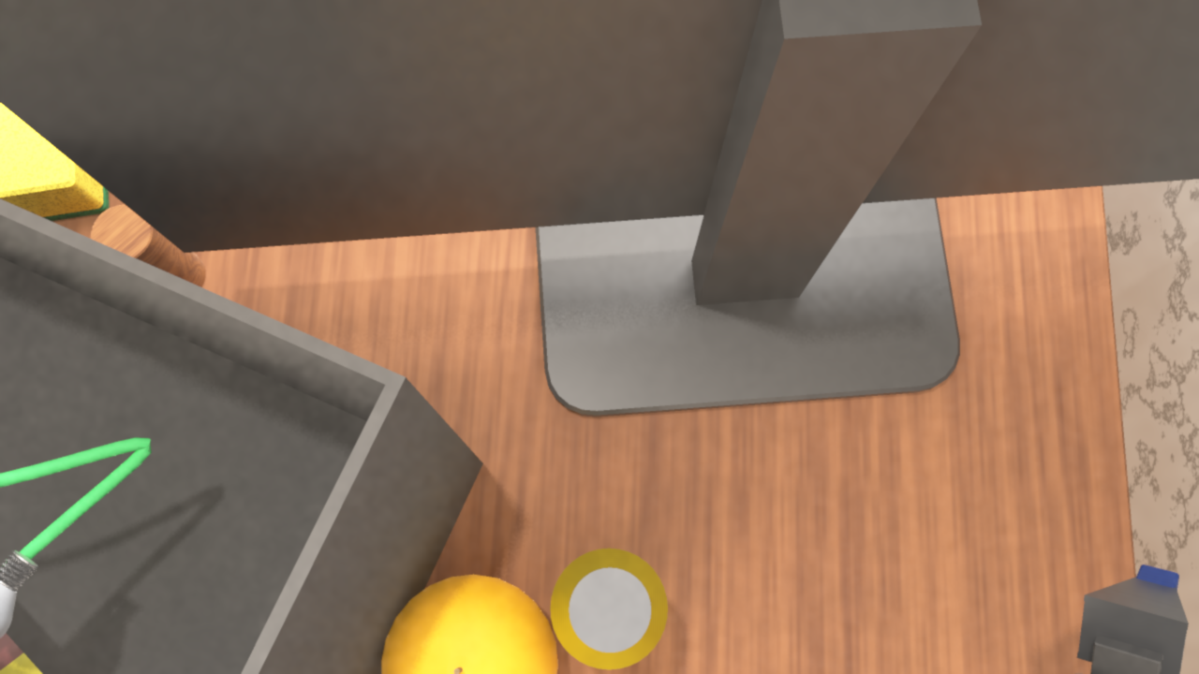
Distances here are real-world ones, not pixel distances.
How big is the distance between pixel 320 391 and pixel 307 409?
68 mm

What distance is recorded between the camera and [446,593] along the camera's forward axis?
461 millimetres

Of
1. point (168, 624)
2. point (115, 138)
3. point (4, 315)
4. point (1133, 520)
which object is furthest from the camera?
point (1133, 520)

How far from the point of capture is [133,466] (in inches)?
17.29

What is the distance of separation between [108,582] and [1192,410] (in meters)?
0.606

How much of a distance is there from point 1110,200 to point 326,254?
1.726 feet

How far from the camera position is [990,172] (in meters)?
0.465

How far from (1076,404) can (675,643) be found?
0.806ft

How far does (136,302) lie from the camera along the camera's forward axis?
0.445m

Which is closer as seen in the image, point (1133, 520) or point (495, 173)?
point (495, 173)

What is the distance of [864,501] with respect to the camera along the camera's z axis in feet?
1.739

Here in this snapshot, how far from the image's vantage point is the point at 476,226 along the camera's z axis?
18.90 inches

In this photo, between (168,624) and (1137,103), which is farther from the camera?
(168,624)

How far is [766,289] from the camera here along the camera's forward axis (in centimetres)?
52.7

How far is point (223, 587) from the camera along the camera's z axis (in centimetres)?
51.7

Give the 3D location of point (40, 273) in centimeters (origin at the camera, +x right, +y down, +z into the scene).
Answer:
(-29.5, -3.3, 54.2)

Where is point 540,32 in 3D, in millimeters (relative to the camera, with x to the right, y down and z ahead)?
(-18, -95, 320)
